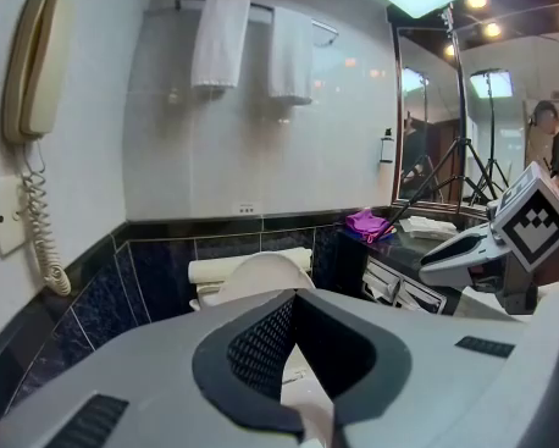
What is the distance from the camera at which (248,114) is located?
540 mm

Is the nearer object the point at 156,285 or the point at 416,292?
the point at 416,292

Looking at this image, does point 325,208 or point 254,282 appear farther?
point 325,208

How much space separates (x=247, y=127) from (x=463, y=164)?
0.864 m

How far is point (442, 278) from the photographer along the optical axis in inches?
7.11

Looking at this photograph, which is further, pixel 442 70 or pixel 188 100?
pixel 442 70

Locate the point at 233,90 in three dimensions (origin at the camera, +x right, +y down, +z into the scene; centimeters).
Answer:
(-15.7, -42.6, 50.0)

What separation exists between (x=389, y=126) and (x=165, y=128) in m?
0.972

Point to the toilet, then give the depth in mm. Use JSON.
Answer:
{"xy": [254, 274], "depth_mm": 509}

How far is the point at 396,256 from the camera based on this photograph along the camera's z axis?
0.554 metres

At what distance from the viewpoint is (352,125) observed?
2.225ft

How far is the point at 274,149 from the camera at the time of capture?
606 millimetres

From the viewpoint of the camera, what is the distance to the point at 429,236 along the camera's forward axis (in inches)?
26.19

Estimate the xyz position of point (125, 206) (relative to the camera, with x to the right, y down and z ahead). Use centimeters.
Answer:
(-49.6, -3.9, 50.3)

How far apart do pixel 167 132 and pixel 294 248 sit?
2.028 ft

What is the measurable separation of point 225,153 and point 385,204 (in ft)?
2.656

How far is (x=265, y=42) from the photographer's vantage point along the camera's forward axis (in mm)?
464

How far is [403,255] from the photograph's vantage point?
558mm
